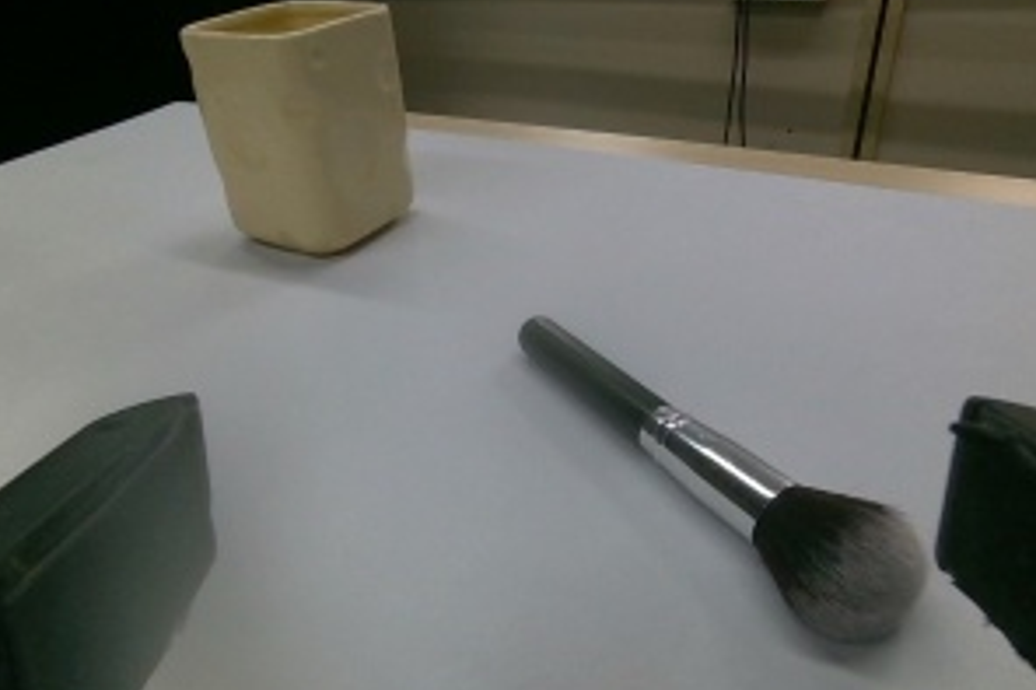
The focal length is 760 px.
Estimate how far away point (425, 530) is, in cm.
22.7
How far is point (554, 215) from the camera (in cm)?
41.3
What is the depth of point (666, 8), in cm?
143.4
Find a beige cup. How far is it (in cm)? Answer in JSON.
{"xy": [295, 71], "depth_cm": 33.3}
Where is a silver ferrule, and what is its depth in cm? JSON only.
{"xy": [719, 467], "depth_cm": 21.8}
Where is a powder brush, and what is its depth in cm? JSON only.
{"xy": [834, 541], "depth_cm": 18.1}
